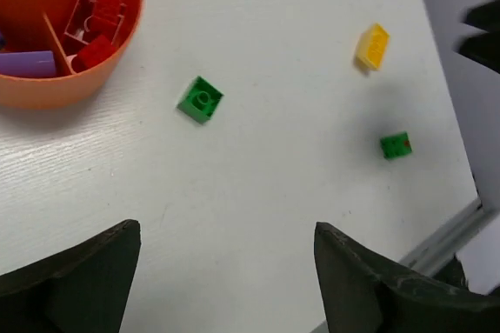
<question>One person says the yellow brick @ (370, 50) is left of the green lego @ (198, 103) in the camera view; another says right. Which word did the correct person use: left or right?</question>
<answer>Right.</answer>
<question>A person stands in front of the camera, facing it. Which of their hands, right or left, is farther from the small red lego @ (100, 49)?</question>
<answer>Left.</answer>
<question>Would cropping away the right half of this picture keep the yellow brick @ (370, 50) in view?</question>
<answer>No.</answer>
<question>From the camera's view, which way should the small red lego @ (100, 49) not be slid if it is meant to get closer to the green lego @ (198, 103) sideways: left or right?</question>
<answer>Left.</answer>
